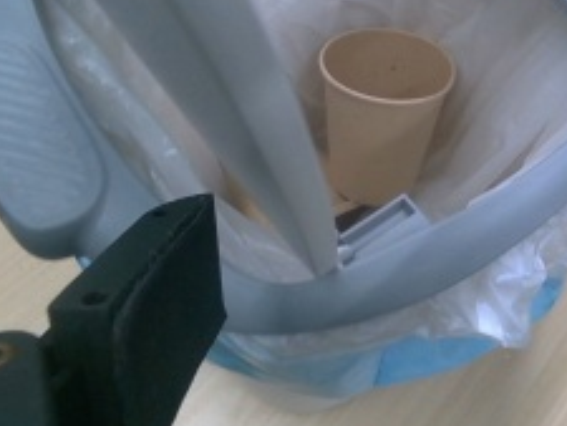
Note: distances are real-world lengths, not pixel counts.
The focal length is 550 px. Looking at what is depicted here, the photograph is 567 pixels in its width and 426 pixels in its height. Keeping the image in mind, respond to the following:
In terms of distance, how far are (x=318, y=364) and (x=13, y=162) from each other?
9.3 cm

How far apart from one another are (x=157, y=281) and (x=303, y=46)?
0.24 meters

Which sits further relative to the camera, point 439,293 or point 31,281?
point 31,281

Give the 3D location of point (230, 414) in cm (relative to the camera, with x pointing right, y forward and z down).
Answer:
(-3.2, 35.5, 12.6)

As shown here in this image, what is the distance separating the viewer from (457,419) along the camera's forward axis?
1.127ft

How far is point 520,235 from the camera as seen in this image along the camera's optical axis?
0.14 metres

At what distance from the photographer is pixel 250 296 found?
0.423 feet

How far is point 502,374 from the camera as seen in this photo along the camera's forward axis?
35.4cm

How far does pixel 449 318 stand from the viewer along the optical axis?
0.14m

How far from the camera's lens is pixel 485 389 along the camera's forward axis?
351mm

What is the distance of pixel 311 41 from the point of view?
0.29 m

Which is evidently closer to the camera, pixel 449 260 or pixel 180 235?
pixel 180 235

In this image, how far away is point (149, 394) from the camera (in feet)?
0.25

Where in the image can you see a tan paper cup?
(386, 109)

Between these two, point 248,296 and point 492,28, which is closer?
point 248,296

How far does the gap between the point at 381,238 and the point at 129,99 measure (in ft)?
0.29

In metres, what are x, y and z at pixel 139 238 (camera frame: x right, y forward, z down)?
(-0.021, 0.084, 0.004)

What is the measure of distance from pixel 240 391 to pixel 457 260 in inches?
10.14
